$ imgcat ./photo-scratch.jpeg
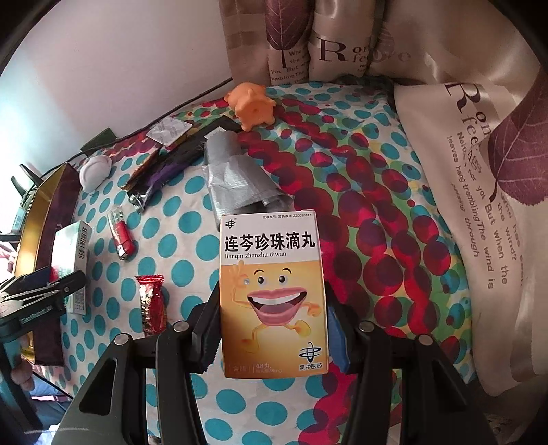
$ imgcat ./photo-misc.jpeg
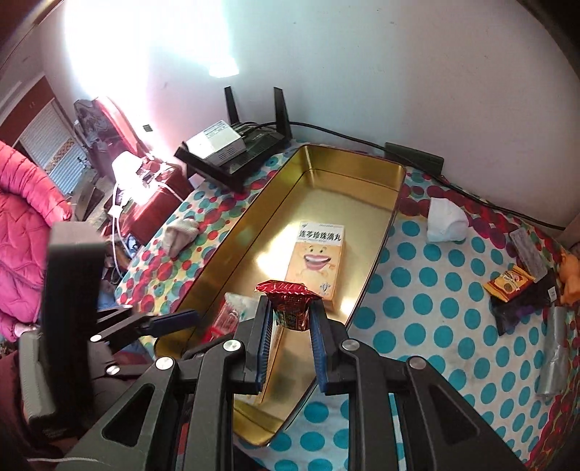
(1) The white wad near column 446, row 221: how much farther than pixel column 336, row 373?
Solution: 0.134 metres
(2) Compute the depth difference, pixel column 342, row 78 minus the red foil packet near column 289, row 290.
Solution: 0.141 metres
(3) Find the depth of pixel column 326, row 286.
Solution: 0.197 metres
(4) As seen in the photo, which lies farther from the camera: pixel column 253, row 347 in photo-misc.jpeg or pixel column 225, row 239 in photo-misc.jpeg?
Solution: Pixel column 225, row 239 in photo-misc.jpeg
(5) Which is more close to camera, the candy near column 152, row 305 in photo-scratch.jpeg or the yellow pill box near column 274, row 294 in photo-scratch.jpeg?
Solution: The yellow pill box
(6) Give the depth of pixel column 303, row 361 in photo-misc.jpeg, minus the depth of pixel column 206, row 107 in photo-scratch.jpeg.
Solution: -0.084 metres
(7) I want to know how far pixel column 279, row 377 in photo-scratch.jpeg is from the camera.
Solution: 0.084 metres
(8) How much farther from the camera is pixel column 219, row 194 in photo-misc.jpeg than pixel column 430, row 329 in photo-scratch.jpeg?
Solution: 0.240 metres
